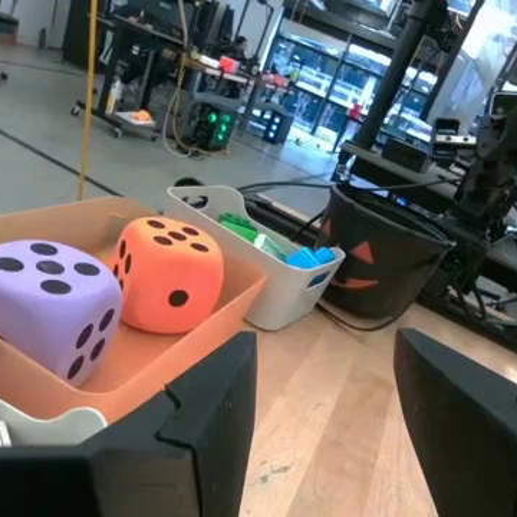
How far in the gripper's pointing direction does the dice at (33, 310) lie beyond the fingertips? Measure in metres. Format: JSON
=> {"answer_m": 0.14}
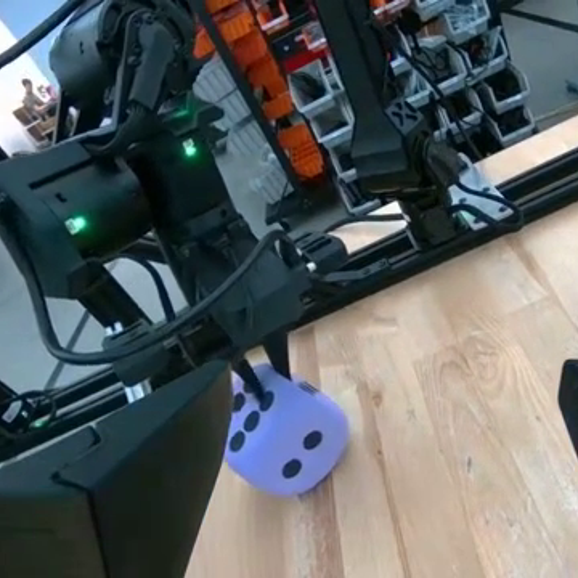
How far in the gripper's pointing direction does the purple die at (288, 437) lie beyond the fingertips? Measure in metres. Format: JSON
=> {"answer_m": 0.24}
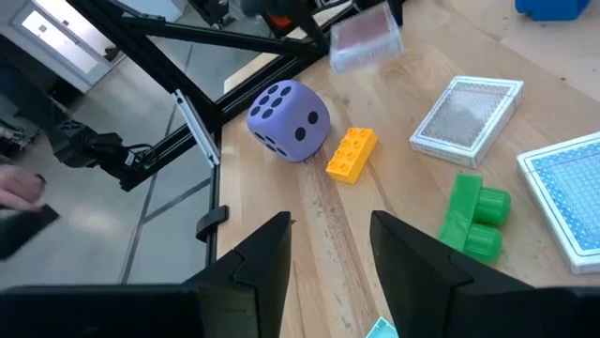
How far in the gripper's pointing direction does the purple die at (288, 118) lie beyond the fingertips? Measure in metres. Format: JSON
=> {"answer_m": 0.27}
